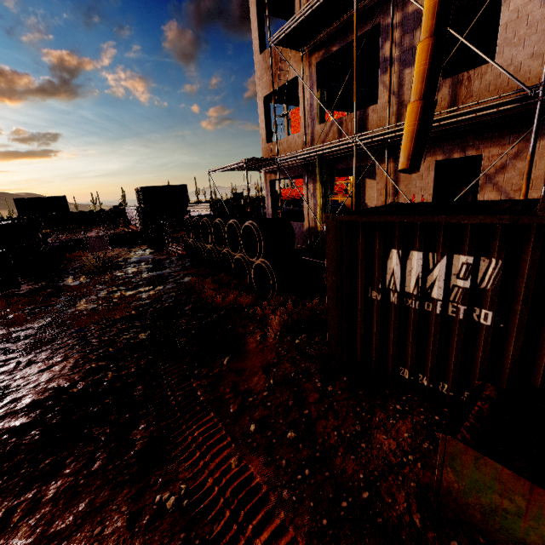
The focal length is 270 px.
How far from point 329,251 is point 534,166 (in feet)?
18.7

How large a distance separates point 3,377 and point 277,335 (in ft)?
17.6

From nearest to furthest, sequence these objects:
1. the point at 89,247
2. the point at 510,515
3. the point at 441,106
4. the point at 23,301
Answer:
the point at 510,515 → the point at 441,106 → the point at 23,301 → the point at 89,247

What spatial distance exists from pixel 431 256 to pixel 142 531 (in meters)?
4.11

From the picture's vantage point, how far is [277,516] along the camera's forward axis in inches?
101

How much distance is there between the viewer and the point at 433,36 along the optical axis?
15.2 ft

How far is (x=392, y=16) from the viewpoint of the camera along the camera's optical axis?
771cm

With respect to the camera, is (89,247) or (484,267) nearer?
(484,267)

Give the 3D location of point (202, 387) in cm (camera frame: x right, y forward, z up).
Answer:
(-122, 472, -200)

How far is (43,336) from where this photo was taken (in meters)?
6.92

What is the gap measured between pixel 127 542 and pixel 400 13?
12166mm

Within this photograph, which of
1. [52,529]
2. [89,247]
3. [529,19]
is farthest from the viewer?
[89,247]

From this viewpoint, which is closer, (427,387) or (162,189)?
(427,387)

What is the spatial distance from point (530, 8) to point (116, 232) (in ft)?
116

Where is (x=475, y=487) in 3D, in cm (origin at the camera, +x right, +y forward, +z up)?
(170, 228, -180)

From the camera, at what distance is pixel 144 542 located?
2.40 meters

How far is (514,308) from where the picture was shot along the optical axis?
9.30 feet

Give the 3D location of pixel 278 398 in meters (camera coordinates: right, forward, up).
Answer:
(0.09, 4.19, -1.93)

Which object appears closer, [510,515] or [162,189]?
[510,515]

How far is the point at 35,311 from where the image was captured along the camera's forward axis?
8.91 m

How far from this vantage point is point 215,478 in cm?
299

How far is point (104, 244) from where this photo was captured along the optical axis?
22453mm

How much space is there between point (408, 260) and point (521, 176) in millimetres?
5368
